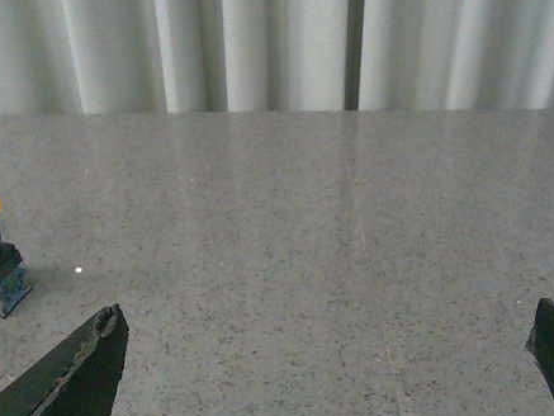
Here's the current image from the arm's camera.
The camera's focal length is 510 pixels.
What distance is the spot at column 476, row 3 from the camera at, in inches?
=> 24.1 in
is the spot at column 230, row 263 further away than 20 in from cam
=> No
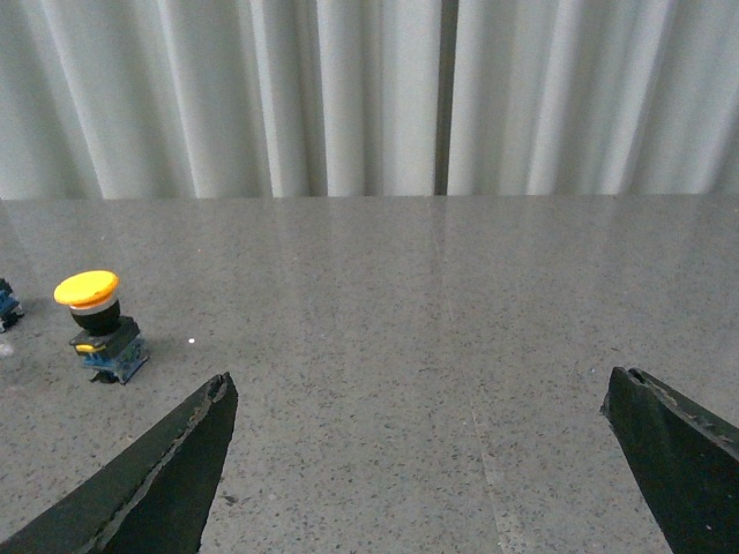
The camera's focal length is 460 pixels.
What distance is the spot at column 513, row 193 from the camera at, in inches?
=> 27.4 in
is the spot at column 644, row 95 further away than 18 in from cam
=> Yes
